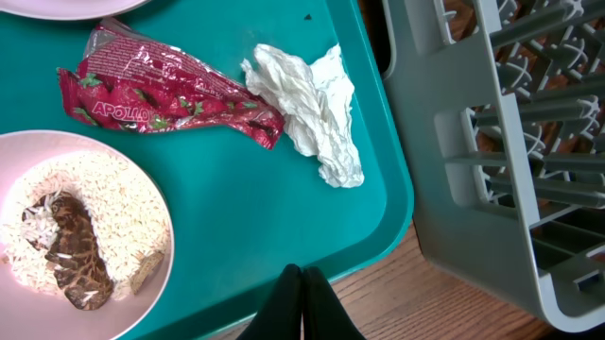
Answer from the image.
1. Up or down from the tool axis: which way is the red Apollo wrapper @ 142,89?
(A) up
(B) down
(A) up
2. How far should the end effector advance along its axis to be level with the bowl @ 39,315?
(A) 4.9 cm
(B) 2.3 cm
(A) 4.9 cm
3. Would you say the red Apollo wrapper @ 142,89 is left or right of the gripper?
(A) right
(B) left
(B) left
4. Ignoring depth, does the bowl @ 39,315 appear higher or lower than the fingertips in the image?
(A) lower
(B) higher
(A) lower
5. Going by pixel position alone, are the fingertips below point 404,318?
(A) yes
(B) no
(B) no
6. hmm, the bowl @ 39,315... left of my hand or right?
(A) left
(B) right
(A) left
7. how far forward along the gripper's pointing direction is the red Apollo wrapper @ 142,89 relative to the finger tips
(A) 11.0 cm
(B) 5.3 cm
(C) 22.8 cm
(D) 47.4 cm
(A) 11.0 cm
